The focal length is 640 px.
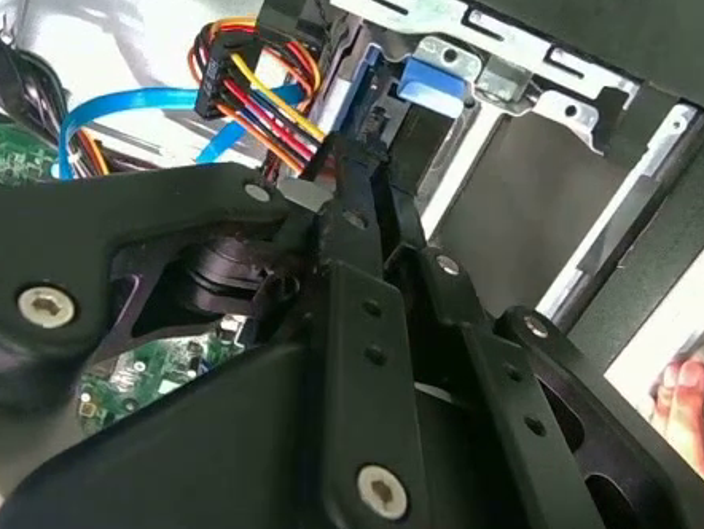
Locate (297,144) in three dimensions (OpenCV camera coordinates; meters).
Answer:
(-0.014, -0.031, 0.159)

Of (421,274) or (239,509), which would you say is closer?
(239,509)

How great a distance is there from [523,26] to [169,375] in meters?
0.315

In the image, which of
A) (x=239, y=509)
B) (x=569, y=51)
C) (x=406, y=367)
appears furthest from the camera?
(x=569, y=51)

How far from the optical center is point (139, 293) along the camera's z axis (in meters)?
0.095

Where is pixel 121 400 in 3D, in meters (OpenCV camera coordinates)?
(-0.146, 0.086, 0.400)

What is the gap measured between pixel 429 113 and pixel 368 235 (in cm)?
6.7

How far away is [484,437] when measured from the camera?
0.282 feet

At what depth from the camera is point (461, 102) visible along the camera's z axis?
0.159 meters

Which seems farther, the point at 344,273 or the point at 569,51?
the point at 569,51

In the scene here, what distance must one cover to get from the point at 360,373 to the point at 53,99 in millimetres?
217

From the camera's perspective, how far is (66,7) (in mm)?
292

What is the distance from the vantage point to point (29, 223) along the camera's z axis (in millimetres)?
77

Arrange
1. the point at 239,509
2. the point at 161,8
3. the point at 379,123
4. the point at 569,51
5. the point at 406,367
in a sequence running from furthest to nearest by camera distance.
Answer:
1. the point at 161,8
2. the point at 379,123
3. the point at 569,51
4. the point at 406,367
5. the point at 239,509

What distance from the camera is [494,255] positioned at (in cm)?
27.3

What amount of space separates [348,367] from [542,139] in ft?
0.698

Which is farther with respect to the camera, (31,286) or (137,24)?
(137,24)

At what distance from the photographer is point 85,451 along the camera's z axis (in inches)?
2.41

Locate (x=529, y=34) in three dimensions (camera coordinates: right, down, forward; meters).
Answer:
(0.041, -0.053, 0.145)

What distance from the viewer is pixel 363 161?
0.148 m

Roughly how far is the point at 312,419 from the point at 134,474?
2.0 centimetres

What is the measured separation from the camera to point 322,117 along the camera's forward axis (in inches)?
6.96

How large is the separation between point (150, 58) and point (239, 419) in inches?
10.97
